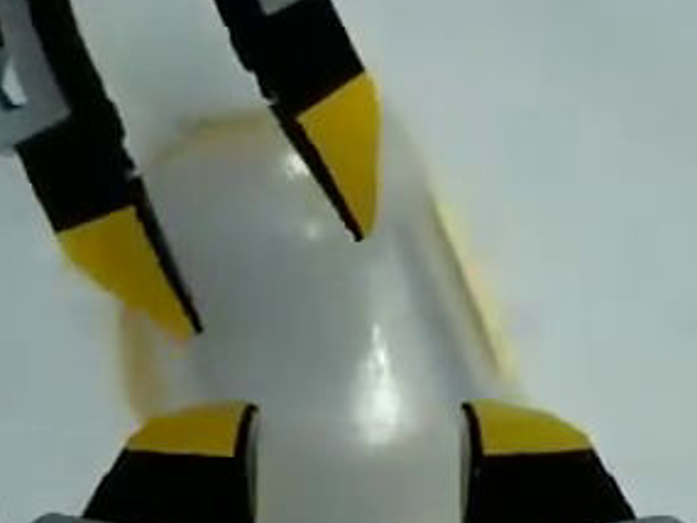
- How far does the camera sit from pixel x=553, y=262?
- 24.1cm.
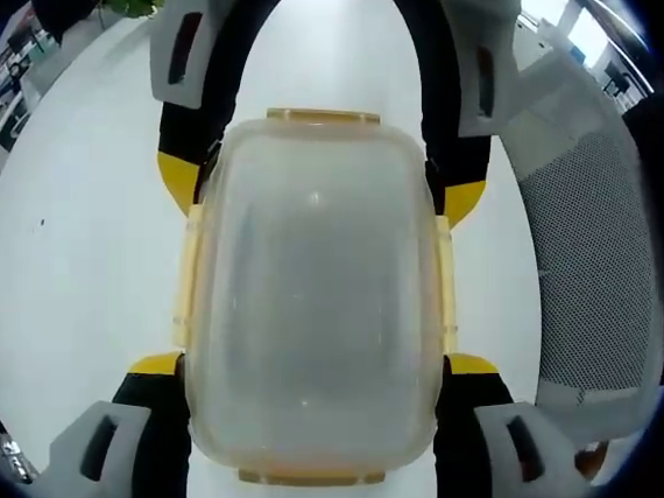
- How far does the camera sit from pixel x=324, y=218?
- 17.3cm.
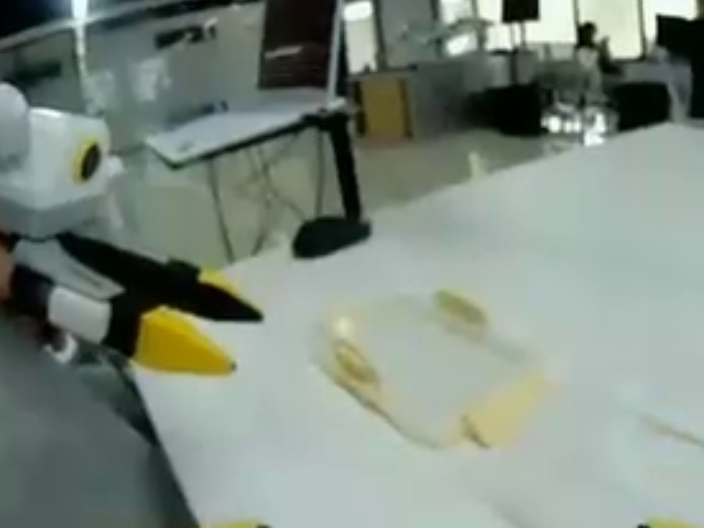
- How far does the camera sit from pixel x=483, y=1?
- 535.3cm.
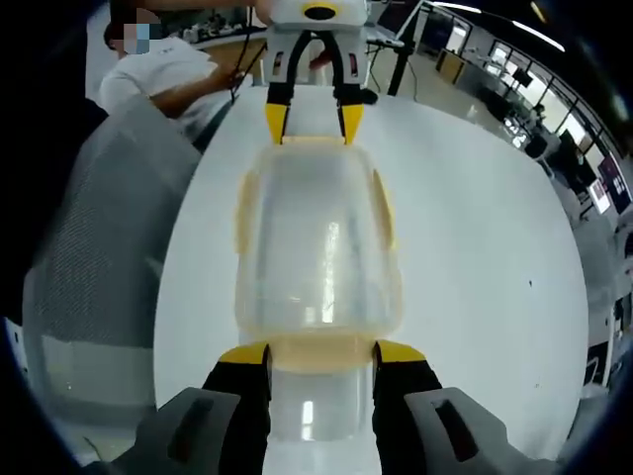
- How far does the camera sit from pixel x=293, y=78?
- 15.4cm.
